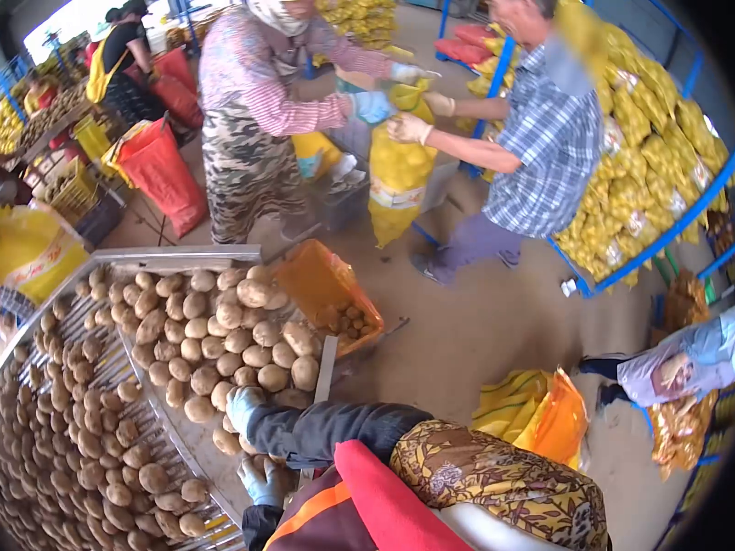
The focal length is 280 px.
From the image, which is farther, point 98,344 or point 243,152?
point 243,152

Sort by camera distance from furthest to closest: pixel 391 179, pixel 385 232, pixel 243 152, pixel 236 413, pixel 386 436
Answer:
pixel 385 232 > pixel 391 179 > pixel 243 152 > pixel 236 413 > pixel 386 436

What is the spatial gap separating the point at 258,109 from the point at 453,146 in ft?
1.559

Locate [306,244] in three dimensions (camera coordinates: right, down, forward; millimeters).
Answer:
(-160, -83, 732)

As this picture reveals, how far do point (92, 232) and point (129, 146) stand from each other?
926mm

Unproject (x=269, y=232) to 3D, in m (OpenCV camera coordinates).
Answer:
(-0.537, -0.240, 1.467)

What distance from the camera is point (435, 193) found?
4.491 feet

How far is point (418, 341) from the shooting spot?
143.9cm

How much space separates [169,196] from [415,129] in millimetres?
1322

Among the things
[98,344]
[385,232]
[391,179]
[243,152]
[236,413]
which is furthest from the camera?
[385,232]

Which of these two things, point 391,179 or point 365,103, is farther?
point 391,179

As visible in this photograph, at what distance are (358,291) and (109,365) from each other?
0.715 metres

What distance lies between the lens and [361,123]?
4.016 ft

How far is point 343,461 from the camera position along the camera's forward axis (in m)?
0.249

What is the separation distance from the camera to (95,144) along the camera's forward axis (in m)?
1.079

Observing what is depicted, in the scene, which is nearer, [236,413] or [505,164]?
[236,413]

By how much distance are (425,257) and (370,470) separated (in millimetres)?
1288

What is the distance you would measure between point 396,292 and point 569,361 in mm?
1100

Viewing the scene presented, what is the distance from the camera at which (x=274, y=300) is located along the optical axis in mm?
561

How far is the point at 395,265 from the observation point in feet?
4.796

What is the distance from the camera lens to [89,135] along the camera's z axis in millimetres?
1062

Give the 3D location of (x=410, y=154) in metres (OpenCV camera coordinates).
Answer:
(0.130, -0.345, 0.755)

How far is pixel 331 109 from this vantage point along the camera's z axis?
1.854 feet
